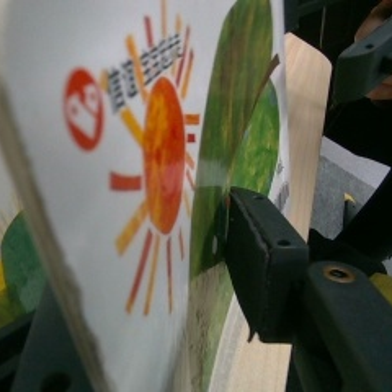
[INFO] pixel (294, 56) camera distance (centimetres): 42.8
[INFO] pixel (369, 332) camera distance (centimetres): 5.5
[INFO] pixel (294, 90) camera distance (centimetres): 36.9
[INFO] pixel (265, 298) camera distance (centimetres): 7.5
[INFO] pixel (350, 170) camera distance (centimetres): 197.5
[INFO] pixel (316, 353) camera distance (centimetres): 6.7
